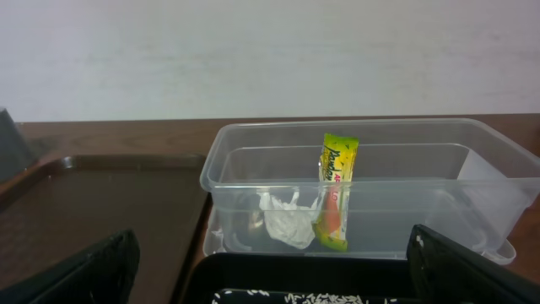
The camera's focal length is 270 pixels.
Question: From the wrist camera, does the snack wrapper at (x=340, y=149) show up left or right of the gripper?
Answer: To grasp the snack wrapper at (x=340, y=149), the jaws have to slide right.

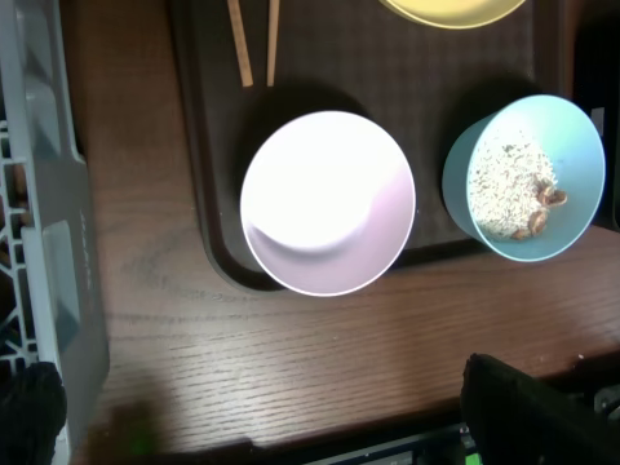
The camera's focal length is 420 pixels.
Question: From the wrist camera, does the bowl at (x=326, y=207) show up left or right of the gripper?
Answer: To grasp the bowl at (x=326, y=207), the jaws have to slide right.

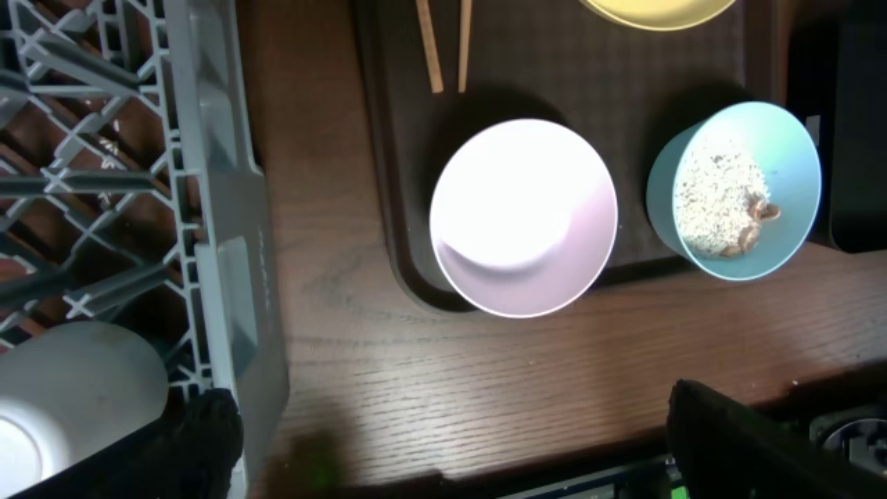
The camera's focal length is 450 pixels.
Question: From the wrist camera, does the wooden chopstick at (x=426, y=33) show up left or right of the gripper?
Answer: To grasp the wooden chopstick at (x=426, y=33), the jaws have to slide left.

